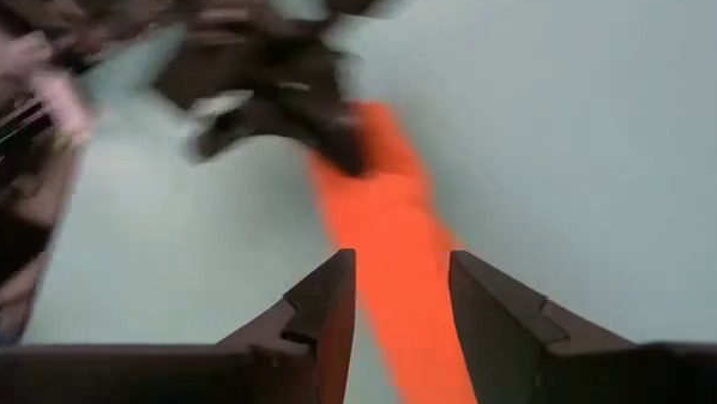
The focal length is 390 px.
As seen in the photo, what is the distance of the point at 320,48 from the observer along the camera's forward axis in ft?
0.793

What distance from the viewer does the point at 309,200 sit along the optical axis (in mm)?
299

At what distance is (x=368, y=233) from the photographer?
26.1cm

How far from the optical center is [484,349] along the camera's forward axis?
78mm

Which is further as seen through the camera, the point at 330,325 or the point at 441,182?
the point at 441,182

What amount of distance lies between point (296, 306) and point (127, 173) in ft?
1.388

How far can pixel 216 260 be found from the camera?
12.28 inches

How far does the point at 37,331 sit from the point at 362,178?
326mm

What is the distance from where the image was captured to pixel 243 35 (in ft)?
0.672

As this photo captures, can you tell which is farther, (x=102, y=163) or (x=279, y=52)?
(x=102, y=163)

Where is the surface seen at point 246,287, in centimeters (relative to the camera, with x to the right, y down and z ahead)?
(-8.3, 6.3, 28.7)

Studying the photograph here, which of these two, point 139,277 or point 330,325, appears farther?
point 139,277

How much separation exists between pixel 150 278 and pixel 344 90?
0.749ft

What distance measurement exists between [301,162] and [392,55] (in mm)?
125

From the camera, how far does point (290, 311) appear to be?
2.70 inches

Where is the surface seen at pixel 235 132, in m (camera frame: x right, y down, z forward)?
(-0.087, -0.050, 0.276)

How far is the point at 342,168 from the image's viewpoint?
0.915ft
